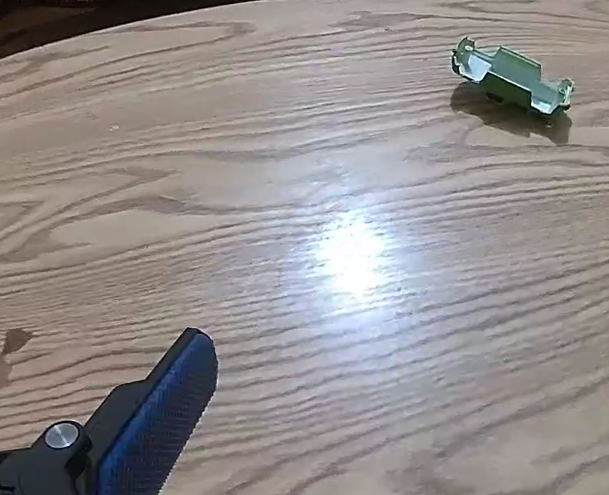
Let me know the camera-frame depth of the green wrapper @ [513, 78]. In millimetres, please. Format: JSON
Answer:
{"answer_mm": 267}
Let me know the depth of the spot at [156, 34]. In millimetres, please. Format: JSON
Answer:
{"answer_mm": 360}
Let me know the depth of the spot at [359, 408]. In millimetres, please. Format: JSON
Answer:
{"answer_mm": 190}
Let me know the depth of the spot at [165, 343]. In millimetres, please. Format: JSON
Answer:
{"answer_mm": 213}
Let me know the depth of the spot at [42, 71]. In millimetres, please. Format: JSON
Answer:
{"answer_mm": 347}
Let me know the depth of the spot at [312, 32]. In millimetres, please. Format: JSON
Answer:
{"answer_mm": 344}
